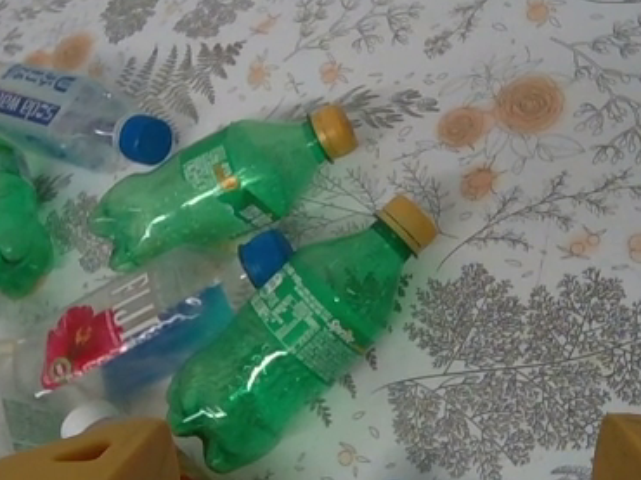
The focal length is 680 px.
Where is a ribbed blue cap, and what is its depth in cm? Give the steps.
Pixel: (146, 141)
Endpoints: (118, 139), (172, 139)
Size in pixels = 172 − 118 = 54 px
Real size ≈ 3.4 cm
Distance from the camera = focal length × real size ÷ size in pixels = 680 × 3.4 ÷ 54 = 42.8 cm
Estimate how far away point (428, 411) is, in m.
0.340
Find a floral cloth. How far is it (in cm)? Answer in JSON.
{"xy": [615, 25], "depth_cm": 39.6}
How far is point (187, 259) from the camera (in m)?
0.377
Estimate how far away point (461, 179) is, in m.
0.388
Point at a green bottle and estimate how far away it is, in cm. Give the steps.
Pixel: (323, 307)
Endpoints: (197, 437), (422, 212)
Size in pixels = √((422 − 197)² + (437 − 212)²) = 318 px
Real size ≈ 15.3 cm
Distance from the camera = focal length × real size ÷ size in pixels = 680 × 15.3 ÷ 318 = 32.7 cm
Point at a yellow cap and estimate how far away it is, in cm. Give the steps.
Pixel: (407, 220)
Endpoints: (388, 202), (428, 242)
Size in pixels = √((428 − 388)² + (242 − 202)²) = 57 px
Real size ≈ 2.9 cm
Distance from the camera = focal length × real size ÷ size in pixels = 680 × 2.9 ÷ 57 = 34.6 cm
